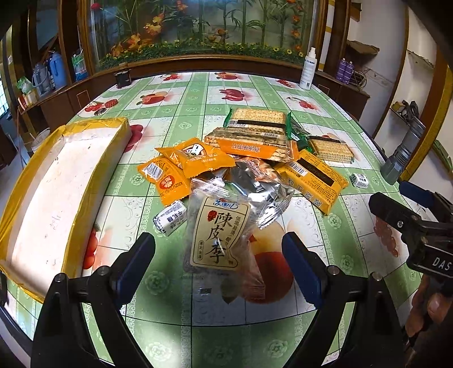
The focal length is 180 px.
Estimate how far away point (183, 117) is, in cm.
31.4
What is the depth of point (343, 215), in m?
0.184
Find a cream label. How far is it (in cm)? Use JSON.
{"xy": [218, 235], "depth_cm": 12.6}
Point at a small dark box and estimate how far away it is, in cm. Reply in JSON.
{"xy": [123, 79], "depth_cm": 47.0}
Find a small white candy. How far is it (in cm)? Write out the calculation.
Pixel: (170, 218)
Opposite edges: (156, 230), (185, 207)
Span in pixels = sqrt((185 - 156)^2 + (230 - 207)^2) = 37 px
Actual span ≈ 3.5 cm
Distance from the camera = focal length * actual span / span in pixels = 180 * 3.5 / 37 = 17.0 cm
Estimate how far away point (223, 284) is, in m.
0.137
